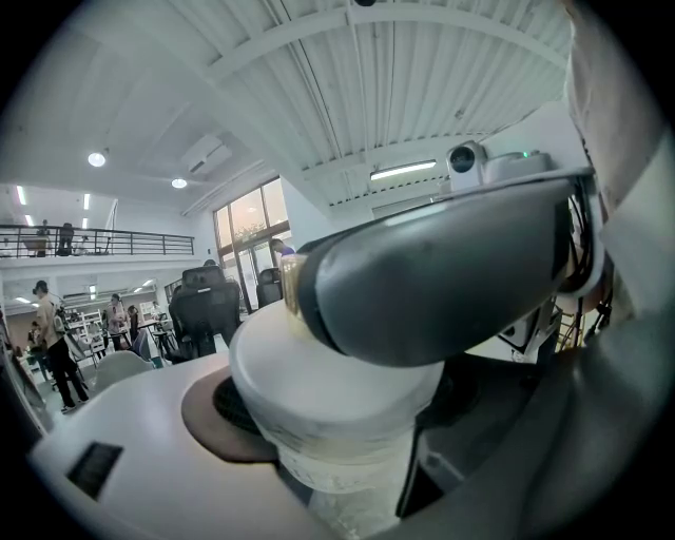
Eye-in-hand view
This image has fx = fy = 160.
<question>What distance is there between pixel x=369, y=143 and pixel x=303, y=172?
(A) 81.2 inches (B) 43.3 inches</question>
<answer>(B)</answer>
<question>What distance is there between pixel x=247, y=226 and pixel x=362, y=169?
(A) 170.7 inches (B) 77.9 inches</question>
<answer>(A)</answer>
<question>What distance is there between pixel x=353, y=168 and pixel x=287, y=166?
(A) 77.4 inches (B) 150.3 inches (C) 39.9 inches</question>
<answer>(C)</answer>
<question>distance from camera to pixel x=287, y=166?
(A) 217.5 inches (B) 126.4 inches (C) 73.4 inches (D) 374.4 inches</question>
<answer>(C)</answer>
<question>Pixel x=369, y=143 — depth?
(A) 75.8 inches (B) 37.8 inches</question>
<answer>(A)</answer>
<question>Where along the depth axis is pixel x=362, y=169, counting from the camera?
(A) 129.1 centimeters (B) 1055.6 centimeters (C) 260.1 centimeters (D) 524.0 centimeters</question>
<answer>(C)</answer>
